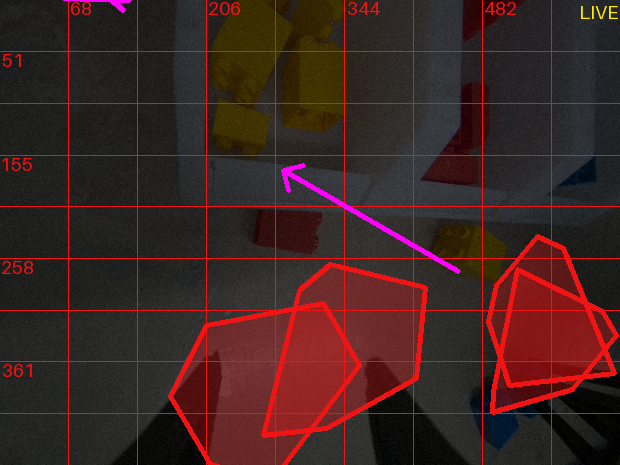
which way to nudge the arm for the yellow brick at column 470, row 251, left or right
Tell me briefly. Right, I think.
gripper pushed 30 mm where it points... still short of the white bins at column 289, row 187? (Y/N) Y
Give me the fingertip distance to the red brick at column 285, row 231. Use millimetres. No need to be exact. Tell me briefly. Approximately 84 mm.
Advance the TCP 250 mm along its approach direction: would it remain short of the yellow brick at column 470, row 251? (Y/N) N
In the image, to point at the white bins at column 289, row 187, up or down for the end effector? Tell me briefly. Direction: up.
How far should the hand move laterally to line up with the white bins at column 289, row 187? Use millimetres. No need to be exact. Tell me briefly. Estimate: 5 mm left.
